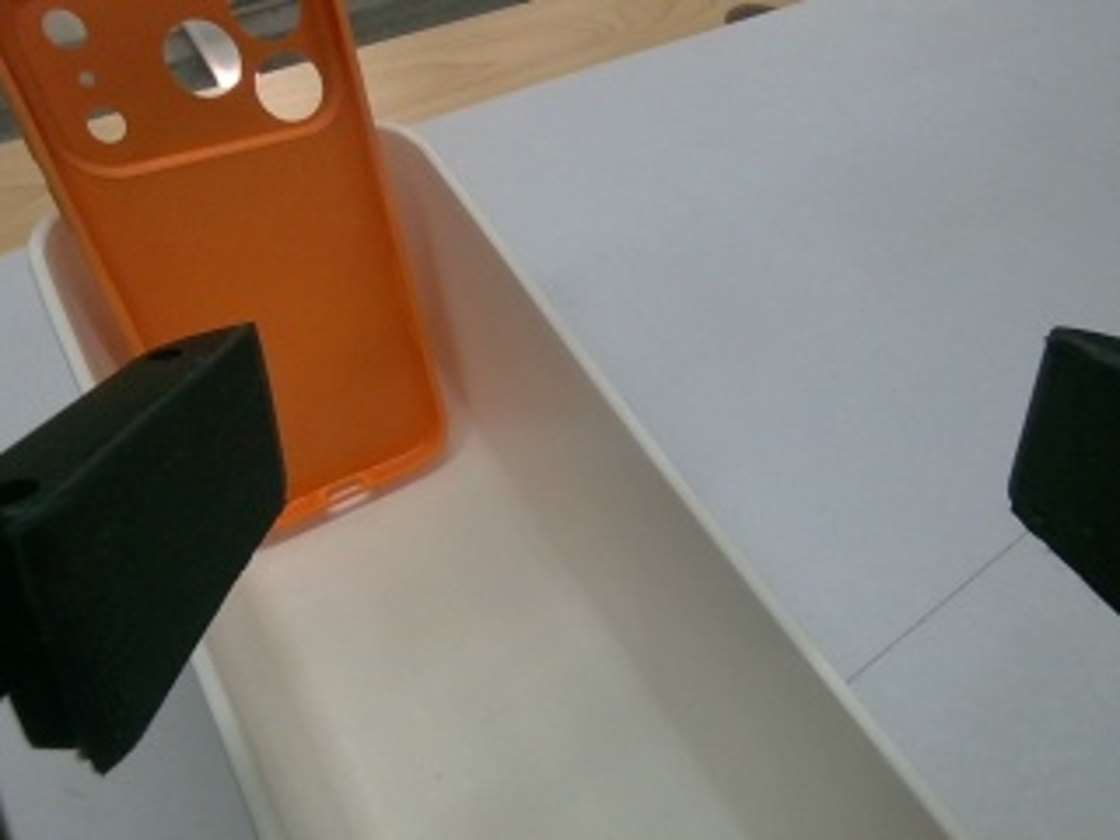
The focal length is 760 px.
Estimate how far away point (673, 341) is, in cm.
29.9
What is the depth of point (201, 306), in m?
0.200
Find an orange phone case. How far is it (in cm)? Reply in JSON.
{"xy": [218, 197], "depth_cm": 19.2}
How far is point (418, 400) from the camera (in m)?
0.245
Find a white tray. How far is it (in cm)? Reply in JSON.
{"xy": [502, 666], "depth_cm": 22.2}
